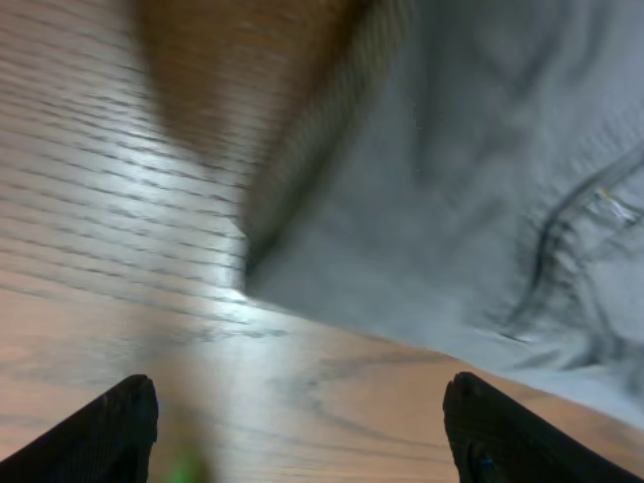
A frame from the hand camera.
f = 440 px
Query: how far left-right is the grey cloth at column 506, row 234 relative to the hand
In centimeters, please.
Result: Best guess: 8.2 centimetres right.
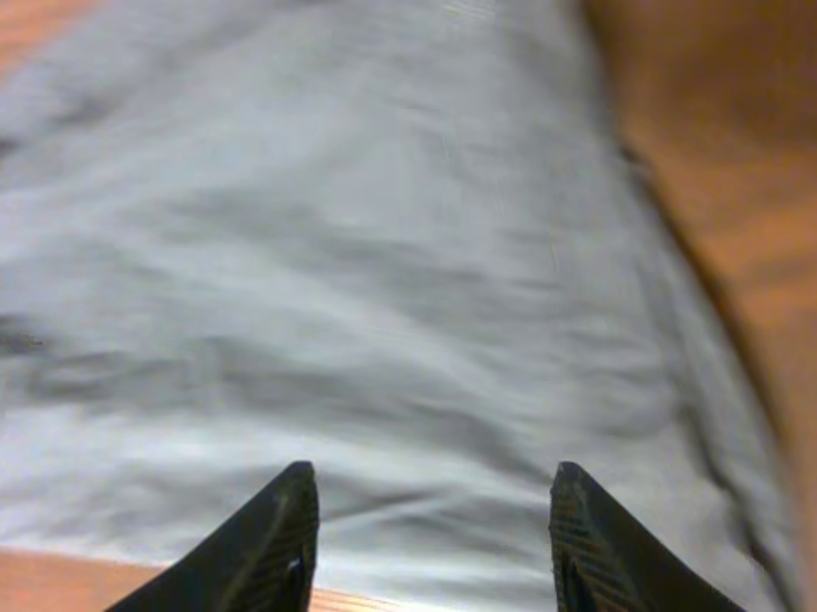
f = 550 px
Query: how far left-right is the grey cloth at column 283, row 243 relative to the hand
In centimeters, please.
Result: Best guess: 7.6 centimetres left.
